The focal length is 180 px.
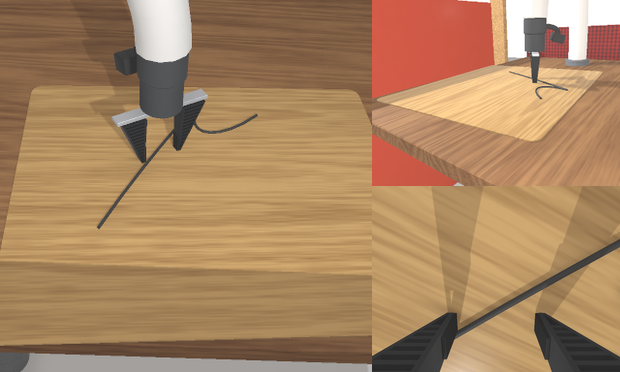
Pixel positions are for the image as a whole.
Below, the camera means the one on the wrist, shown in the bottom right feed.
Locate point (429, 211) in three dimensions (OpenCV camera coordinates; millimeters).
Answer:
(-36, -37, 100)

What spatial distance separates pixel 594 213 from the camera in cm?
10.0

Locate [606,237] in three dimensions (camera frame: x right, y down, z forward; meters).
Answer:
(0.062, -0.023, 0.103)

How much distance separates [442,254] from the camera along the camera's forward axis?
0.351 feet

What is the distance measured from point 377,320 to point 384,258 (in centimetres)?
4.2

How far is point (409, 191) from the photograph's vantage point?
0.098 metres

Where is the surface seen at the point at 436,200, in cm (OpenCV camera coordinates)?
(-3.2, -4.2, 9.9)

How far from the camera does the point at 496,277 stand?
0.363 feet

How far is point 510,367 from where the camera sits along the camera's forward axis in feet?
0.422

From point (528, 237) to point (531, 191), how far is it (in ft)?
0.077

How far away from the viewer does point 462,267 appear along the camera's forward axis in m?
0.109

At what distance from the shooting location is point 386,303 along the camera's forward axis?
116 millimetres

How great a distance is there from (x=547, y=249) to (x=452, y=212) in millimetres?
57

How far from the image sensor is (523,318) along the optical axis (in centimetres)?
11.8

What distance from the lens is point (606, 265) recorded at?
4.25 inches

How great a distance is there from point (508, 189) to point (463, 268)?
5.0cm
